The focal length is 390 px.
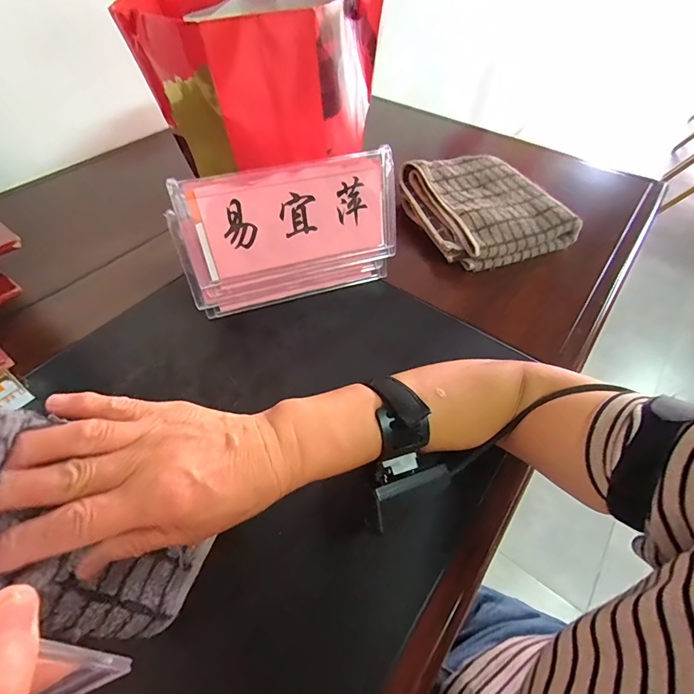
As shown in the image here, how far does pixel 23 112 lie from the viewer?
522mm

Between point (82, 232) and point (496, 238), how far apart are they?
0.57 meters

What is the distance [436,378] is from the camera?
11.38 inches

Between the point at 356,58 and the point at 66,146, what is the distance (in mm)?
426

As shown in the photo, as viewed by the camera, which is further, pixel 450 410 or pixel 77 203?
pixel 77 203

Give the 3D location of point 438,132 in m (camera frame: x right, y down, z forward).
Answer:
(0.167, -0.392, 0.718)

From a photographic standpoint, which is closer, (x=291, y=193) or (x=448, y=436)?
(x=448, y=436)

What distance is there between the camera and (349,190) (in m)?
0.40

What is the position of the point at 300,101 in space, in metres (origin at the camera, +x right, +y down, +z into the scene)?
(-0.046, -0.245, 0.393)

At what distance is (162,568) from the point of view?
236 millimetres

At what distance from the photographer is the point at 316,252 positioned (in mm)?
420

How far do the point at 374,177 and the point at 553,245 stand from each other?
0.814 ft

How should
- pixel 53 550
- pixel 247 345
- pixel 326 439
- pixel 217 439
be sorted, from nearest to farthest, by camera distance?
pixel 53 550 < pixel 217 439 < pixel 326 439 < pixel 247 345

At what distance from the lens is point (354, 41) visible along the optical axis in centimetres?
42.1

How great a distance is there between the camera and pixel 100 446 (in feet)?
0.61

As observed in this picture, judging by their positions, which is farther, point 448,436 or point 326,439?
point 448,436

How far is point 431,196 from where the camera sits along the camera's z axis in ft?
1.68

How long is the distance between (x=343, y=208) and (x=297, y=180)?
0.05m

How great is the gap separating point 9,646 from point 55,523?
5.0cm

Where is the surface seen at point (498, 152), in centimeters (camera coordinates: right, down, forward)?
(27.0, -34.6, 70.1)

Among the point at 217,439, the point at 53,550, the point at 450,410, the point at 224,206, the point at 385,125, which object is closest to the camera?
the point at 53,550

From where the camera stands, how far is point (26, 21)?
47.2 cm

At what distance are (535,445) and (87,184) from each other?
0.64m
